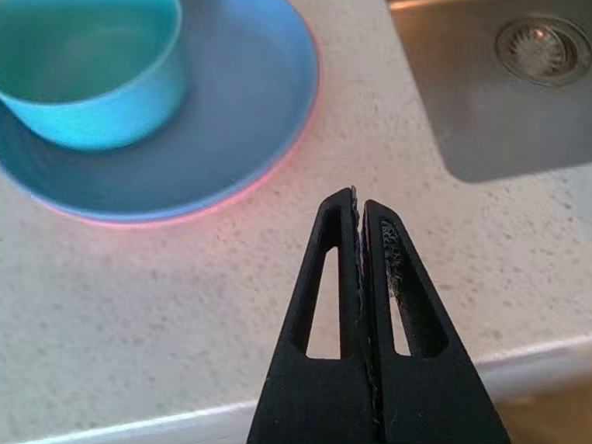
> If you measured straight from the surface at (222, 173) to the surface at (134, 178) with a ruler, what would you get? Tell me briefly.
Straight-line distance, the surface at (222, 173) to the surface at (134, 178): 5.5cm.
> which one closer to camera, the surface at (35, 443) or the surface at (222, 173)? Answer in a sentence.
Looking at the surface at (35, 443) and the surface at (222, 173), what sits nearer the lens is the surface at (35, 443).
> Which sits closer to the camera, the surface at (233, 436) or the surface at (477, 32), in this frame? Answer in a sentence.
Comparing how far the surface at (233, 436) and the surface at (477, 32) are from the camera, the nearer is the surface at (233, 436).
